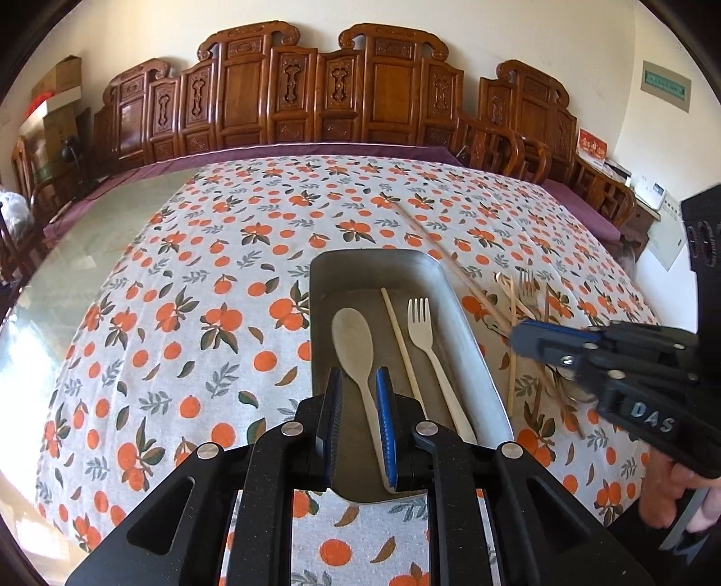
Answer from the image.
Query: Depth-wise, the spot at (x=415, y=279) or the spot at (x=575, y=189): which comes first?
Result: the spot at (x=415, y=279)
Query: How far is the spot at (x=295, y=195) from where the picture was taken? A rough figure will do.
Result: 449 millimeters
Query: Need depth of the spot at (x=414, y=423) from the camera. A rough figure will do.
Result: 84 millimeters
Query: Farther one, the spot at (x=192, y=277) or the spot at (x=247, y=499)?
Result: the spot at (x=192, y=277)
